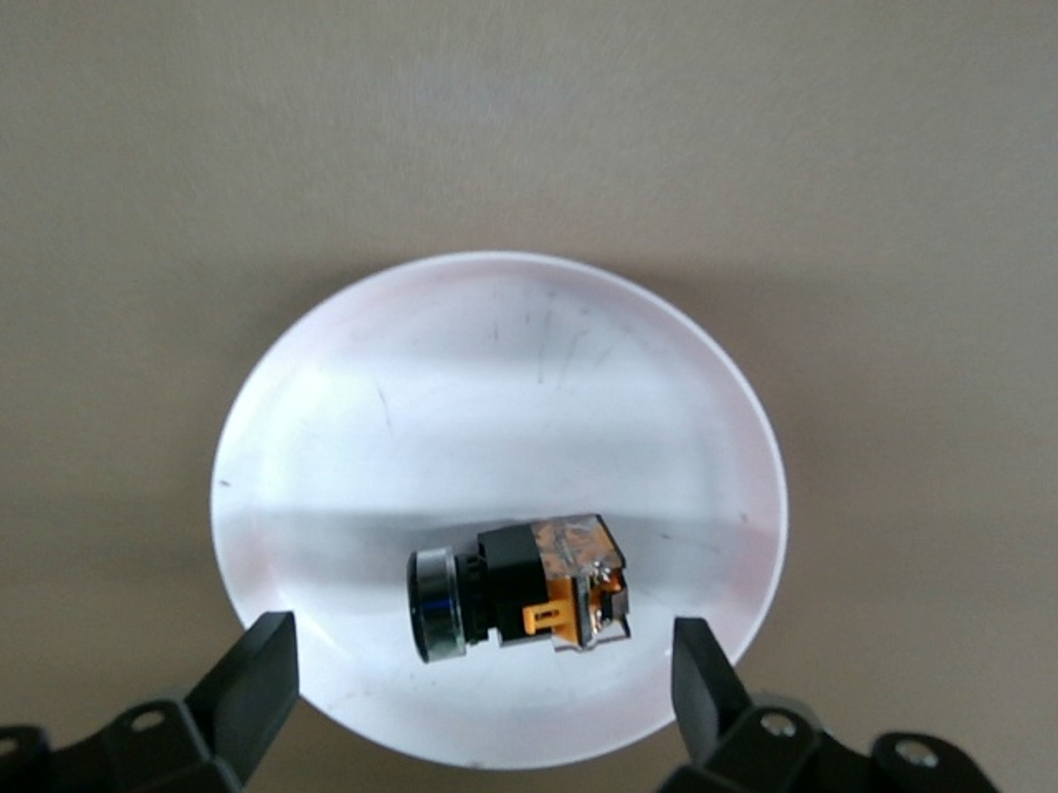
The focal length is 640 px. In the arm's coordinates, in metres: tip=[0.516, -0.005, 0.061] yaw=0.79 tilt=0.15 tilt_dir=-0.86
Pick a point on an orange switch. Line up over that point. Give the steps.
Orange switch: pixel (521, 597)
Where the gripper would land: (497, 564)
Error right in the picture ≈ 0.007 m
Error up in the picture ≈ -0.009 m
Picture right, in the arm's axes = (cos(yaw), sin(yaw)) = (cos(0.79), sin(0.79)) = (0.704, 0.710)
Picture up, in the arm's axes = (-sin(yaw), cos(yaw)) = (-0.710, 0.704)
Move = error right · picture right + error up · picture up = 0.007 · (0.704, 0.710) + (-0.009) · (-0.710, 0.704) = (0.011, -0.001) m
New position = tip + move = (0.516, -0.005) + (0.011, -0.001) = (0.527, -0.006) m
Length of the move = √(0.011² + (-0.001)²) = 0.011 m
Lined up to begin with (within 0.02 m)? 0.011 < 0.02, so yes
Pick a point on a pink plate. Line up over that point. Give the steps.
Pink plate: pixel (498, 397)
Where the gripper would land: (497, 564)
Error right in the picture ≈ 0.000 m
Error up in the picture ≈ 0.046 m
Picture right, in the arm's axes = (cos(yaw), sin(yaw)) = (cos(0.79), sin(0.79)) = (0.704, 0.710)
Picture up, in the arm's axes = (-sin(yaw), cos(yaw)) = (-0.710, 0.704)
Move = error right · picture right + error up · picture up = 0.000 · (0.704, 0.710) + 0.046 · (-0.710, 0.704) = (-0.033, 0.032) m
New position = tip + move = (0.516, -0.005) + (-0.033, 0.032) = (0.483, 0.027) m
Length of the move = √((-0.033)² + 0.032²) = 0.046 m
Lined up to begin with (within 0.02 m)? 0.046 ≥ 0.02, so no
